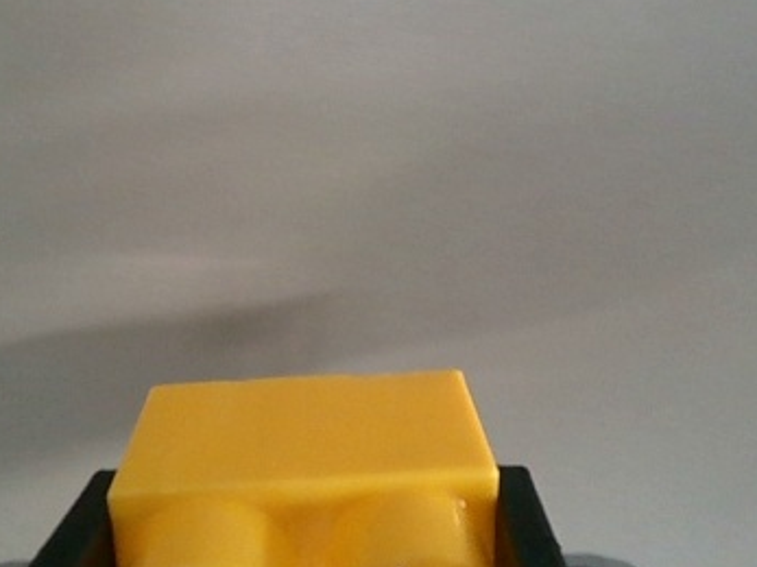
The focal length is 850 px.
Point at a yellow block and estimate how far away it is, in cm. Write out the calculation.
Location: (284, 511)
Opposite edges: (114, 534), (491, 534)
Apparent size = 491 - 114 = 377 px
Actual size ≈ 6.1 cm
Distance from the camera = focal length · actual size / apparent size = 850 · 6.1 / 377 = 13.8 cm
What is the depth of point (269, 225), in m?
0.221
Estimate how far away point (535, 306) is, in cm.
25.3
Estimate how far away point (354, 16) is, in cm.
21.0
